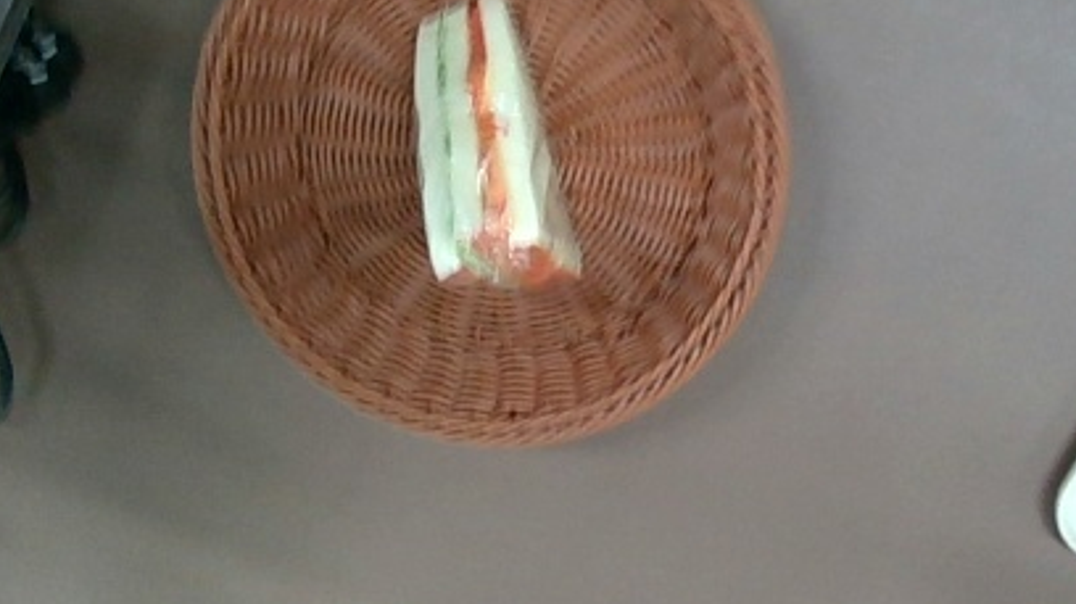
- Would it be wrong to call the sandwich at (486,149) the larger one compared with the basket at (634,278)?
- yes
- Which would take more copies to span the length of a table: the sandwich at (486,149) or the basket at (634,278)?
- the sandwich
